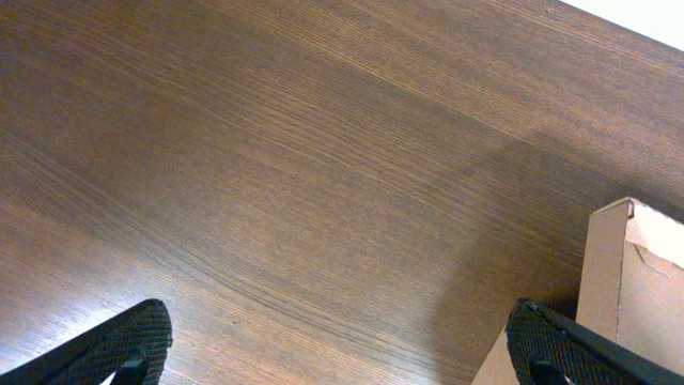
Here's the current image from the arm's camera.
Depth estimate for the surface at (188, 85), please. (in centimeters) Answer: 36.5cm.
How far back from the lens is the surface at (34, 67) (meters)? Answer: 0.366m.
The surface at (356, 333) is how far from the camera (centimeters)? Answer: 36.3cm.
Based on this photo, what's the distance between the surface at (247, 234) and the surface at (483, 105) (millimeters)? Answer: 282mm.
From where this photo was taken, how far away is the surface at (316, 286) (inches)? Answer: 14.3in.
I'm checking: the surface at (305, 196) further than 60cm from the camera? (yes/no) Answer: No.
